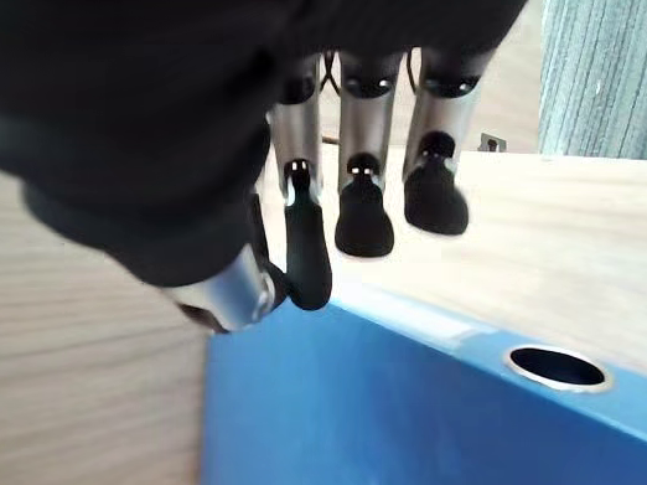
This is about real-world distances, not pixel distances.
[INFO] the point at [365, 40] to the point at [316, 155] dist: 66 mm.
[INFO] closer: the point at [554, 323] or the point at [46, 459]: The point at [554, 323].
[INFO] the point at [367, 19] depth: 71 mm.
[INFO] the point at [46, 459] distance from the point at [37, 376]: 69 mm.
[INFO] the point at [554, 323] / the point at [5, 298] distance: 337 mm.
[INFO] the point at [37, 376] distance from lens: 267 mm.
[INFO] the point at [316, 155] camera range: 139 mm.
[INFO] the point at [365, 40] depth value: 74 mm.
